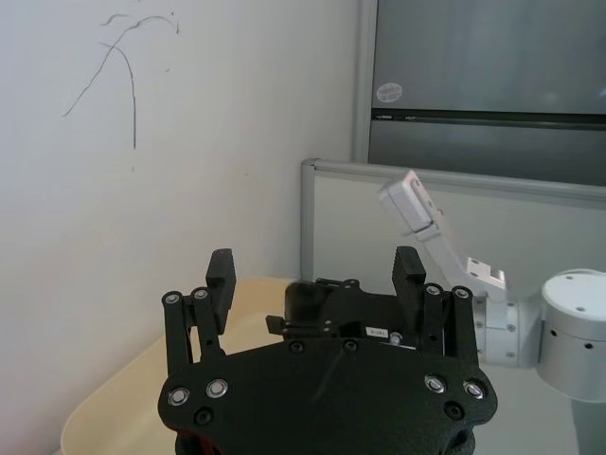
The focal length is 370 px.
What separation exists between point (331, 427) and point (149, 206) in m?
0.45

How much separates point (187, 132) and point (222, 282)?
15.82 inches

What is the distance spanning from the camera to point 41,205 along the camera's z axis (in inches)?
14.41

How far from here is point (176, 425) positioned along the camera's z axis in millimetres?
100

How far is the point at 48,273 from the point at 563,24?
1.10 meters

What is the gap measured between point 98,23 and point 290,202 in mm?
518

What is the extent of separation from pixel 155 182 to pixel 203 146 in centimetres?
9.7

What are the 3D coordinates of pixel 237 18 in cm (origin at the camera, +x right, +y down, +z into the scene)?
(-9.5, -31.0, 54.6)

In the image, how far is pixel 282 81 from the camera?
0.69 m

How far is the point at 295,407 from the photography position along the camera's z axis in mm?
102

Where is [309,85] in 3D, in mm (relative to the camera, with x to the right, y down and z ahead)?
(15, -302, 786)

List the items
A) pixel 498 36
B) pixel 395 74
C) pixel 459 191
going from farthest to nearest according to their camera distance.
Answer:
pixel 395 74
pixel 498 36
pixel 459 191

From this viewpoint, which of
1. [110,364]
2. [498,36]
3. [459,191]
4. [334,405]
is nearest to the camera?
[334,405]

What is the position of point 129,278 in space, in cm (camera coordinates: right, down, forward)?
(-22.4, 6.4, 48.1)

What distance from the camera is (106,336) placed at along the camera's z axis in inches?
18.11

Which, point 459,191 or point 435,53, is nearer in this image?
point 459,191

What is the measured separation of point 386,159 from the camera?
1113 millimetres

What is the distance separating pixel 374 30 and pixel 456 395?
106.1cm

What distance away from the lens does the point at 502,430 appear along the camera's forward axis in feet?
1.88

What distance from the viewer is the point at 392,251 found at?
831mm

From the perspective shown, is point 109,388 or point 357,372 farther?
point 109,388

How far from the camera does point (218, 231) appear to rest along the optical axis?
0.62 metres

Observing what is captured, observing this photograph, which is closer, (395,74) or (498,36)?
(498,36)
